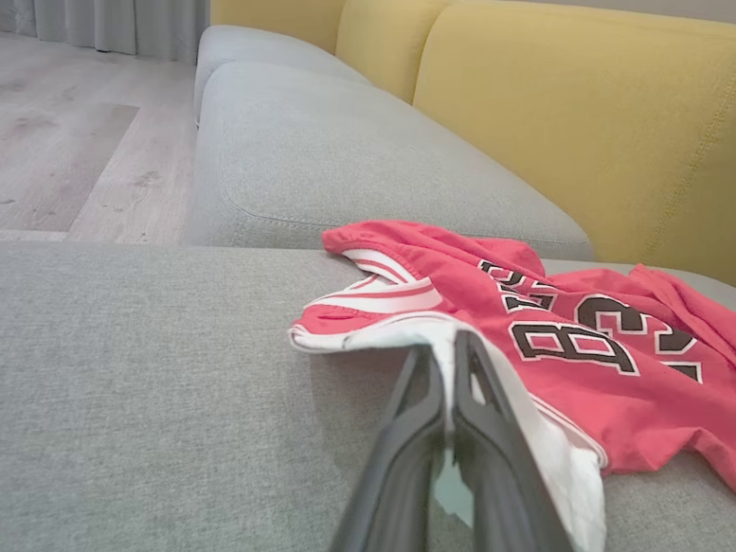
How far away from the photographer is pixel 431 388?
84 mm

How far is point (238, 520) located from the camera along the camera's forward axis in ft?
0.528

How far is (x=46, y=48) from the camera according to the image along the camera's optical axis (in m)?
2.769

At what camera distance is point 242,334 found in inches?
9.95

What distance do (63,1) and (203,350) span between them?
3518mm

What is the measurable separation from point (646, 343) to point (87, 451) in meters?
0.306

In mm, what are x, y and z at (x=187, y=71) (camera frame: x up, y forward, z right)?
(1174, 2927, -1024)

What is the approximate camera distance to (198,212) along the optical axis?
617 millimetres

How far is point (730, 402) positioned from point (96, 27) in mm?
3594

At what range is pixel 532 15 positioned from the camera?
100.9 cm

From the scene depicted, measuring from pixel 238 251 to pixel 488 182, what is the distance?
48.9 cm

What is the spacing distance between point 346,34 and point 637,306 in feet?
7.718

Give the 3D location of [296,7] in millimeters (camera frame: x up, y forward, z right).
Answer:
(1317, 2426, -341)

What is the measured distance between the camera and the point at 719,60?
1.893 ft

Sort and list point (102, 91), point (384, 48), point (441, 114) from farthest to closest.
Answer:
point (102, 91) > point (384, 48) > point (441, 114)

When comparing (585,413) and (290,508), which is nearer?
(290,508)

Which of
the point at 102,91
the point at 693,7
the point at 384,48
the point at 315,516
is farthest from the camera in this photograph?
the point at 102,91

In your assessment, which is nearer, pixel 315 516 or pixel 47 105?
pixel 315 516

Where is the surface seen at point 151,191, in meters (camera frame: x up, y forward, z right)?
(0.219, 1.340, -0.563)

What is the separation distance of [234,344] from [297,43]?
2.206 metres

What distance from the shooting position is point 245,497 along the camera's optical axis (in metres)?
0.169

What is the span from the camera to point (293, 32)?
8.132 ft

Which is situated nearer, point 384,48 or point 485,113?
point 485,113
